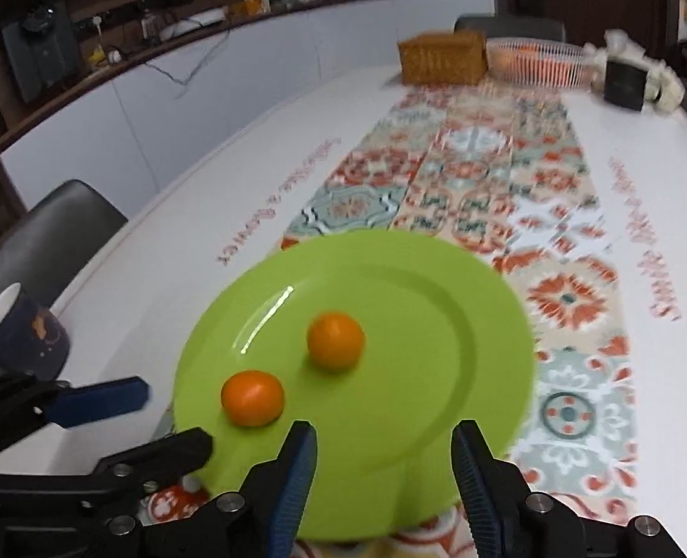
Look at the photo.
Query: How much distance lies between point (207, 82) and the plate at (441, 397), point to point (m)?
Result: 1.326m
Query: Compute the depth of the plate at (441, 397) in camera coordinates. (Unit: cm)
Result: 19.2cm
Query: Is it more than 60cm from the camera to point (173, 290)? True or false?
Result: false
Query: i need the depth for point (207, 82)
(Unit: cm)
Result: 114.2cm
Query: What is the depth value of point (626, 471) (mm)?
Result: 136mm
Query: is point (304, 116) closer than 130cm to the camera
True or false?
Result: true
